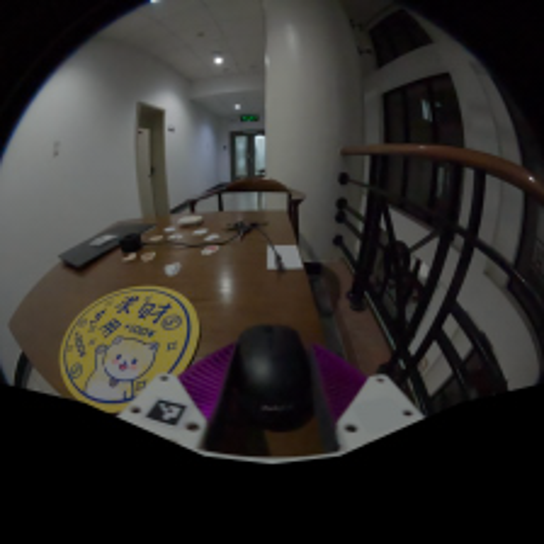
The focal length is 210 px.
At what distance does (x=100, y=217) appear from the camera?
1.669 metres

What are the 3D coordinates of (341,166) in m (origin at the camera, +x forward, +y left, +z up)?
(1.299, -0.479, 0.731)

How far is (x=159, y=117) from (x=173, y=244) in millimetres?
3594

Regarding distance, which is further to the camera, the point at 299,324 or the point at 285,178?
the point at 285,178

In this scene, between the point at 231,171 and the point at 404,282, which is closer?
the point at 404,282

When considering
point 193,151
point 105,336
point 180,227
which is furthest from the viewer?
point 193,151

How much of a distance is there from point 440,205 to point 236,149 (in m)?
5.738

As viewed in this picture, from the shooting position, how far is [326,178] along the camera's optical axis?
4.415 feet

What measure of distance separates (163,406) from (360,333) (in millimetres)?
1105

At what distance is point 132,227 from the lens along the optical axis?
0.592 m

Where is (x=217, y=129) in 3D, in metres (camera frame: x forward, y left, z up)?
(5.234, 1.667, 4.281)

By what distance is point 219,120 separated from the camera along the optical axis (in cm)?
518.3

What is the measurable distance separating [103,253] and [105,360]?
379 mm

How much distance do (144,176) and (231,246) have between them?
3.366 metres

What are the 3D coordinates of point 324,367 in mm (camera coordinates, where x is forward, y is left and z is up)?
(125, -34, -63)

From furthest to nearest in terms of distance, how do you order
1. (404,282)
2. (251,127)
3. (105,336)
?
(251,127)
(404,282)
(105,336)

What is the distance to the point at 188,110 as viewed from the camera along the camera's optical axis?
3198 mm

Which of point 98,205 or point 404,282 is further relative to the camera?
point 98,205

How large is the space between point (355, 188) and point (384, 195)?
28.16 inches

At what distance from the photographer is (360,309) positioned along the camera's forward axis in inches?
46.11

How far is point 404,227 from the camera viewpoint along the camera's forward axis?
3.310 metres

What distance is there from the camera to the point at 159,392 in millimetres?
85

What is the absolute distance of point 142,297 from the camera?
274mm
